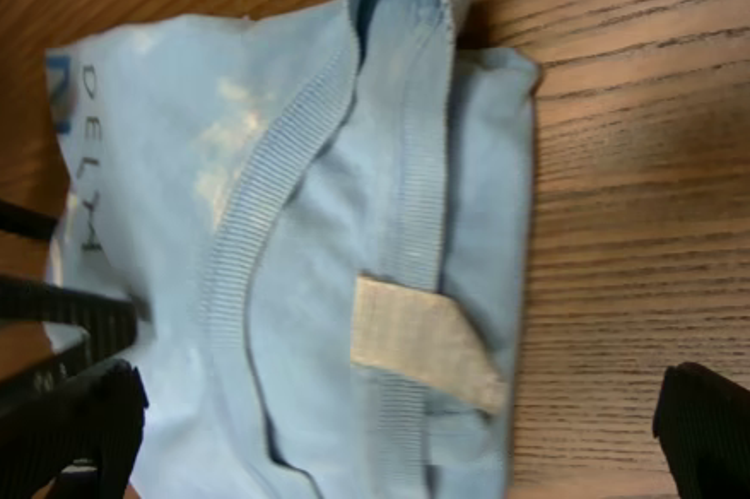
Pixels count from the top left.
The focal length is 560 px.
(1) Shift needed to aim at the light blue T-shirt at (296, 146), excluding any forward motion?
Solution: 3.2 centimeters to the left, 1.3 centimeters up
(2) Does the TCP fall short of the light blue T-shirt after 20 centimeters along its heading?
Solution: No
